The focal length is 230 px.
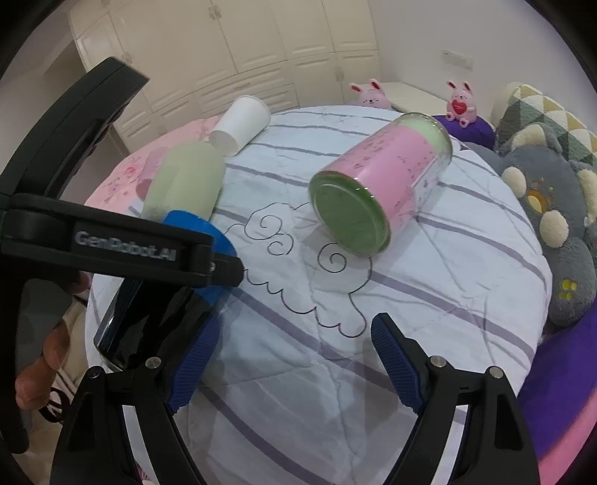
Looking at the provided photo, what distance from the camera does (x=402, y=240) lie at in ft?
0.507

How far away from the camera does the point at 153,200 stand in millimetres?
169

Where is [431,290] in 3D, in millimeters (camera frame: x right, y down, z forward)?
(86, 21, 126)

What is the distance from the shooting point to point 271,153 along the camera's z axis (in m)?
0.279

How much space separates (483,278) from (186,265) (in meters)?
0.172

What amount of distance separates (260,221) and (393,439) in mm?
190

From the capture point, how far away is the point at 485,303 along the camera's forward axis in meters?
0.108

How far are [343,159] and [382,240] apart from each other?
0.174 feet

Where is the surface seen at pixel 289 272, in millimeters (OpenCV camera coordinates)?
(-4, 11, 162)

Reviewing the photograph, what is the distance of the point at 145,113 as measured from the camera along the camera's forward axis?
4.445 feet

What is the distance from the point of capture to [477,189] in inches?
6.45

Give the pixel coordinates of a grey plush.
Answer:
(552,208)

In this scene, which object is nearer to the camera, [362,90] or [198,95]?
[362,90]

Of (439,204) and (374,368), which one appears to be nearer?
(374,368)

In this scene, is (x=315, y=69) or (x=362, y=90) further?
(x=315, y=69)

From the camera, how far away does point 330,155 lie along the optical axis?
0.804 ft

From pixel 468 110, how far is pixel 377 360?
809 mm

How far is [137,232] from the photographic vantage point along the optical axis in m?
0.061
